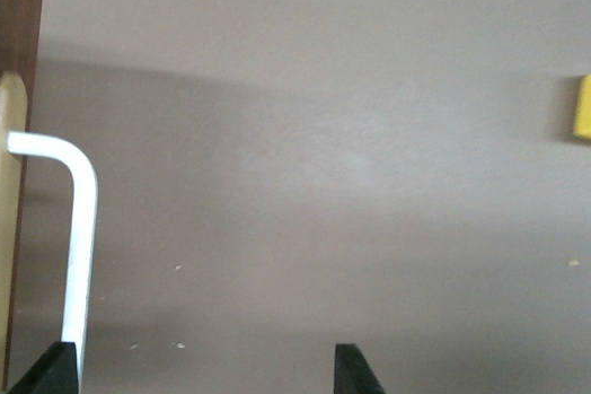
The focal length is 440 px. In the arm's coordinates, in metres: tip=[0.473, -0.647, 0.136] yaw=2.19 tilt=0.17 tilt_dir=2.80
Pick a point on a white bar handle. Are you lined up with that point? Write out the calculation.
White bar handle: pixel (28, 145)
Where the gripper would land: (190, 293)
Error right in the picture: about -0.060 m
Error up in the picture: about 0.082 m
Picture right, in the arm's axes = (cos(yaw), sin(yaw)) = (cos(2.19), sin(2.19)) = (-0.580, 0.814)
Picture up, in the arm's axes = (-sin(yaw), cos(yaw)) = (-0.814, -0.580)
Move = error right * picture right + error up * picture up = -0.060 * (-0.580, 0.814) + 0.082 * (-0.814, -0.580) = (-0.032, -0.096) m
Goal = tip + move = (0.473, -0.647) + (-0.032, -0.096) = (0.441, -0.743) m
Distance to move = sqrt((-0.032)^2 + (-0.096)^2) = 0.101 m
Lined up (within 0.02 m)? 0.101 >= 0.02, so no
